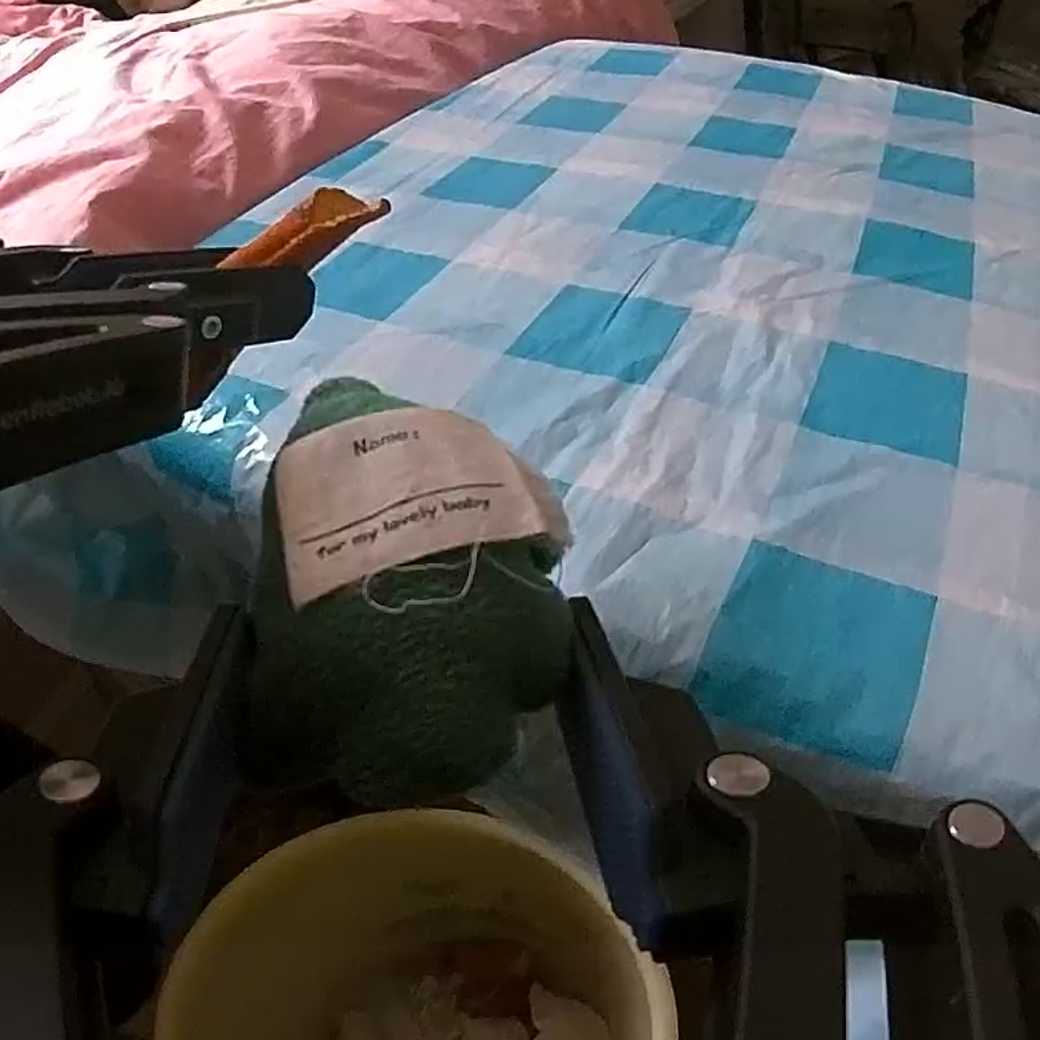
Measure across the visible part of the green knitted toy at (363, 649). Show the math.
Physical span ≈ 3.9 cm
Opposite edges: (255, 627), (557, 689)
Span in the image = √((557 - 255)² + (689 - 627)²) = 308 px
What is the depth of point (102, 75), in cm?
65.5
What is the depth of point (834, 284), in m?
0.297
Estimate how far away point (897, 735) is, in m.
0.153
